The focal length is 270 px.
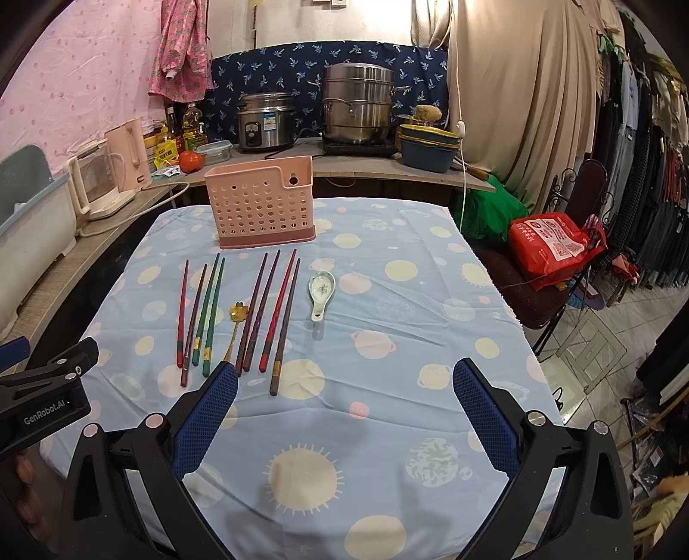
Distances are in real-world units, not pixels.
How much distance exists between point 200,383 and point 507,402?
0.295 m

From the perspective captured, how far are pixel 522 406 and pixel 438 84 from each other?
130.4cm

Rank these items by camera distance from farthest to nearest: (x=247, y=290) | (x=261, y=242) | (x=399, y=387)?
1. (x=261, y=242)
2. (x=247, y=290)
3. (x=399, y=387)

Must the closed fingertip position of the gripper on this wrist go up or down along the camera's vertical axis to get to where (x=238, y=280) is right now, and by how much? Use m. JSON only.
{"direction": "up", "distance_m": 0.051}

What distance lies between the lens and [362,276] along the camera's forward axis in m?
0.404

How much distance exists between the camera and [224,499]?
164 millimetres

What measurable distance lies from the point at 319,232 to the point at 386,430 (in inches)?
14.90

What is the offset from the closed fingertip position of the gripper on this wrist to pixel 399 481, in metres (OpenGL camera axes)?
(0.046, -0.134, -0.060)

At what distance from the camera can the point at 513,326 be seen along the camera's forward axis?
33.2 cm

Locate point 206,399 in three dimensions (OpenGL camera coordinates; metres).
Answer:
(-0.051, -0.040, -0.082)

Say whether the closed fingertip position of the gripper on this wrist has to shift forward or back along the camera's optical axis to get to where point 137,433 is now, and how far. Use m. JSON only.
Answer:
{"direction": "back", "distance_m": 0.074}

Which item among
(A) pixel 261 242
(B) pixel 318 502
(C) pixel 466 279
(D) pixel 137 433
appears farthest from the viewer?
(A) pixel 261 242

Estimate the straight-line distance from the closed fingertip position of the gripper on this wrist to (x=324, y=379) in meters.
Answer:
0.155

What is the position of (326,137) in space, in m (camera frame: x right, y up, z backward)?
(-0.077, 0.596, -0.926)

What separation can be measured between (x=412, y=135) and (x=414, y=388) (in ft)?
2.633

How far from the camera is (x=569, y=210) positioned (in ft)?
2.890

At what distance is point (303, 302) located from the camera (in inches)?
14.16

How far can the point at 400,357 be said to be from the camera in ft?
0.967

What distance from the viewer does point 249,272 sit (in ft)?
1.341

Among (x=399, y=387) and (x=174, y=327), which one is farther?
(x=174, y=327)

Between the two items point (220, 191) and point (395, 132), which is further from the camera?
point (395, 132)

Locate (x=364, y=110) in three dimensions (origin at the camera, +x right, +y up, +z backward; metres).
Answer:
(0.063, 0.634, -0.792)

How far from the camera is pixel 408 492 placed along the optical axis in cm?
18.0

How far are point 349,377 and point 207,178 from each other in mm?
381

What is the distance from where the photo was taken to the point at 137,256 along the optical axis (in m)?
0.453

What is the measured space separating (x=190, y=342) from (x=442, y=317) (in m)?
0.334

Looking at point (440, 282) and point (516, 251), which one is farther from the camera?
point (516, 251)
